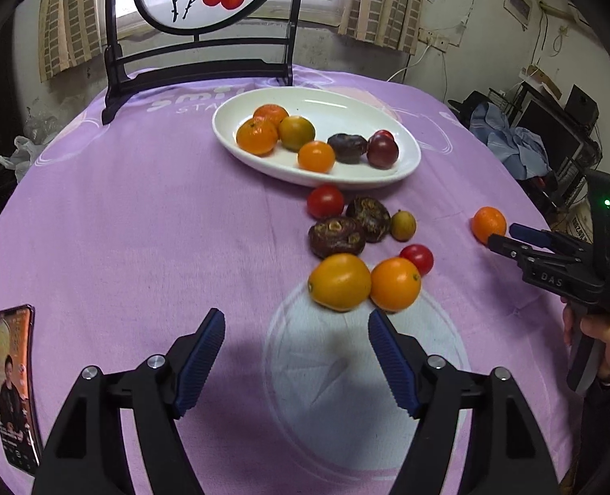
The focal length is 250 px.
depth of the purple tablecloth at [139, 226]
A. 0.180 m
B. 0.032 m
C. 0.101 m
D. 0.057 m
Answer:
A. 0.180 m
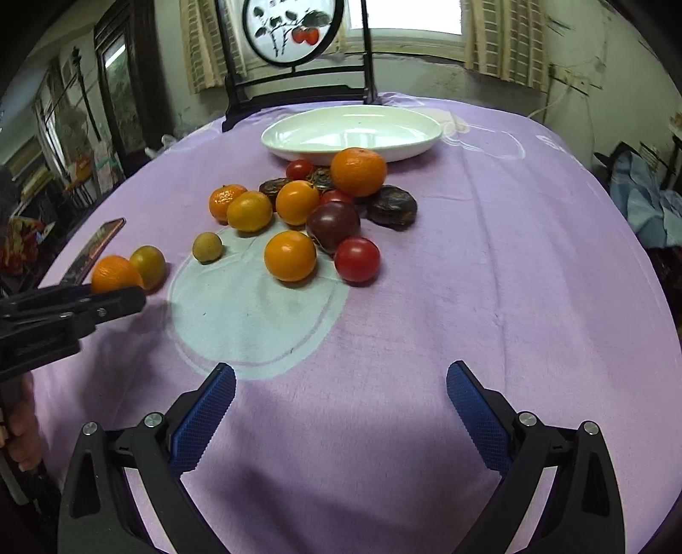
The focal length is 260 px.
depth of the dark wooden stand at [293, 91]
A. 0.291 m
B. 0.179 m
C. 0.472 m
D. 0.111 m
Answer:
C. 0.472 m
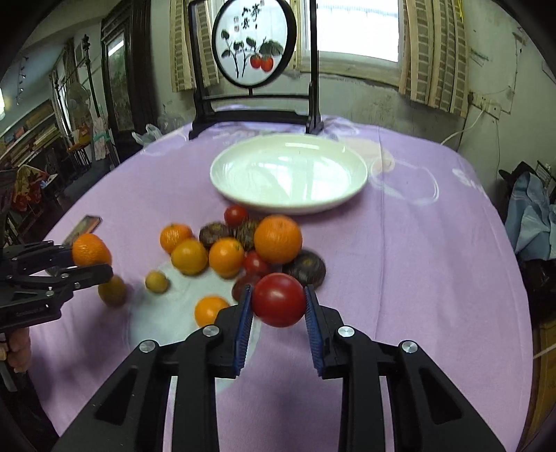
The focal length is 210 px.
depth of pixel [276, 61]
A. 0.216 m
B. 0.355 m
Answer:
B. 0.355 m
